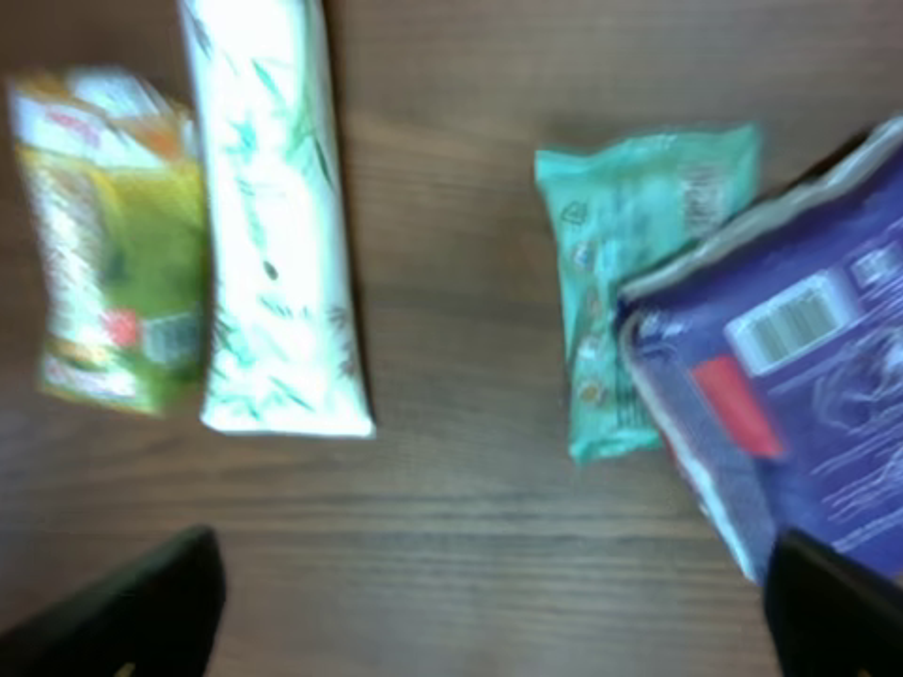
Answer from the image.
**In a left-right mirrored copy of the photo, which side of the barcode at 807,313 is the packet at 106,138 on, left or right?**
right

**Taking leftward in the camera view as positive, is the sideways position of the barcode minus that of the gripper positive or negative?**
negative

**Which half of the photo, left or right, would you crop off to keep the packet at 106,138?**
right

